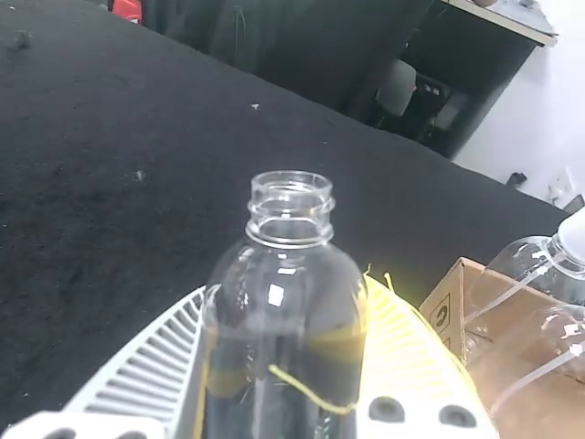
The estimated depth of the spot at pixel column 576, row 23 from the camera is 53.9 inches.
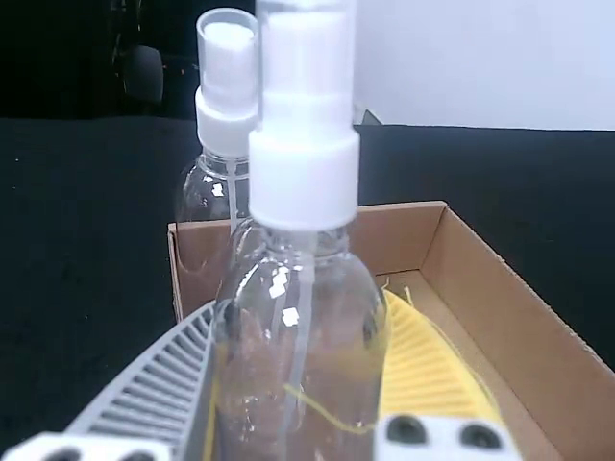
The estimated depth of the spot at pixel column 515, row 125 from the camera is 32.9 inches.
